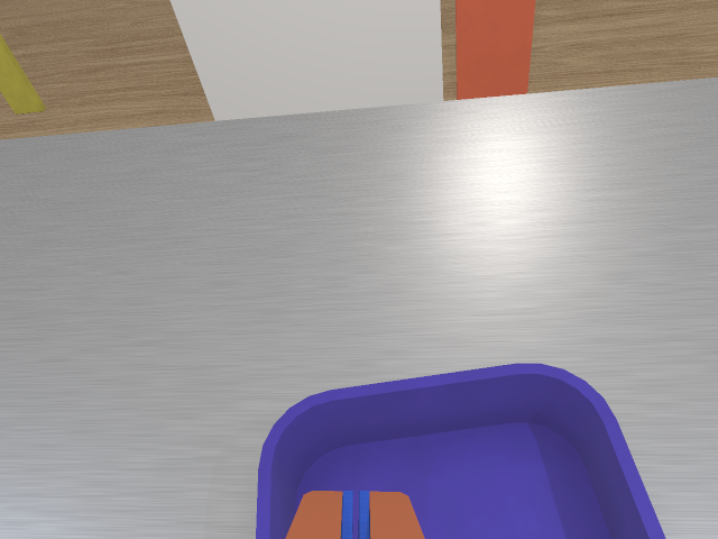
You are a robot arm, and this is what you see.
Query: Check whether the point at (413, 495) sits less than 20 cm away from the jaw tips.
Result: No
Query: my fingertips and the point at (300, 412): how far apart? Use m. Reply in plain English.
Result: Right now, the point at (300, 412) is 0.256 m from the gripper tips.
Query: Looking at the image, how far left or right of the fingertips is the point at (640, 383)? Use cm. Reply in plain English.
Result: Centering the tool tip on the point at (640, 383) calls for a sideways translation of 19.6 cm to the right.
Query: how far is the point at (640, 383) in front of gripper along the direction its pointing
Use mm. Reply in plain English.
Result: The remaining forward travel before the fingers are even with the point at (640, 383) is 267 mm.
